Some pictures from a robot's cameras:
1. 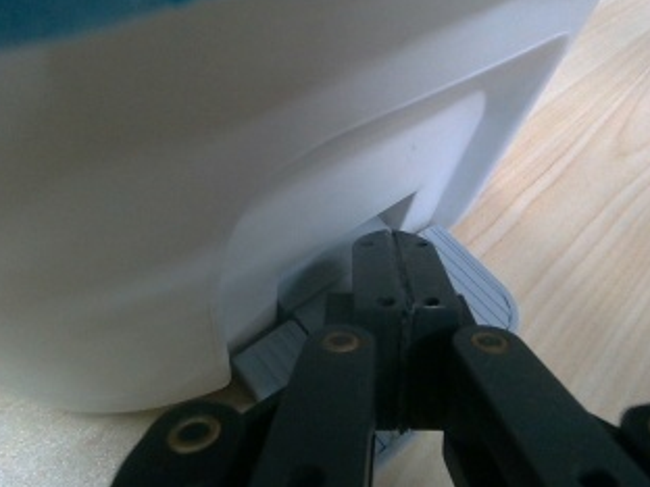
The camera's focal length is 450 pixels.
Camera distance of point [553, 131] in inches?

7.1 inches

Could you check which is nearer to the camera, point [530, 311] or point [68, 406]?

point [68, 406]

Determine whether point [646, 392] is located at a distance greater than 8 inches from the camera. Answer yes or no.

no

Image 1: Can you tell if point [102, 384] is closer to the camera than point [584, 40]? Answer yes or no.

yes

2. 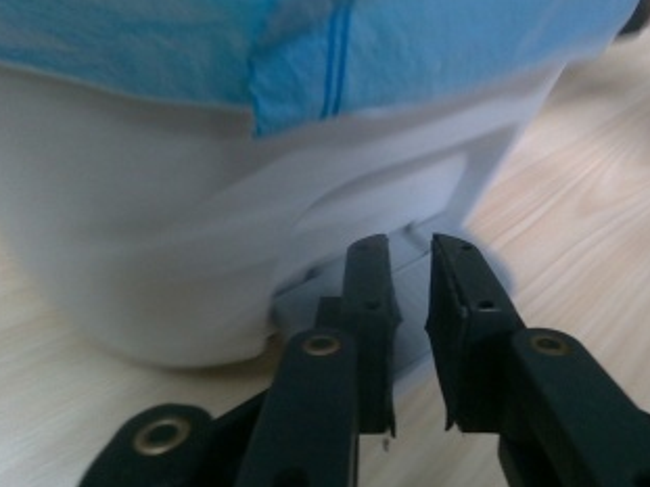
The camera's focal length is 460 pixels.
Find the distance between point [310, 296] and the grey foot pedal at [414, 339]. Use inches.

1.2 inches

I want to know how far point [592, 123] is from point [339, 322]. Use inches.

10.7 inches

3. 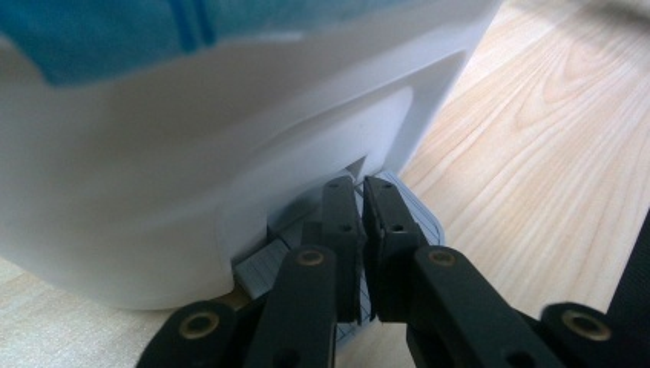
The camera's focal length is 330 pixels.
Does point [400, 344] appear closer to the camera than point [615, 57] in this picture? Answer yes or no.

yes

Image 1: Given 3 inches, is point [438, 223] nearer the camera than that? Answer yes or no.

no

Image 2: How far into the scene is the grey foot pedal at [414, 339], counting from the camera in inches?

4.6 inches

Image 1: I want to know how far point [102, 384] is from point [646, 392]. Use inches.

5.3 inches

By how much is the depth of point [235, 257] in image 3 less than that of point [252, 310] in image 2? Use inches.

0.8 inches

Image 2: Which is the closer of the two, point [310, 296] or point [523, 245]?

point [310, 296]

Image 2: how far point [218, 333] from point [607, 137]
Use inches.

10.4 inches

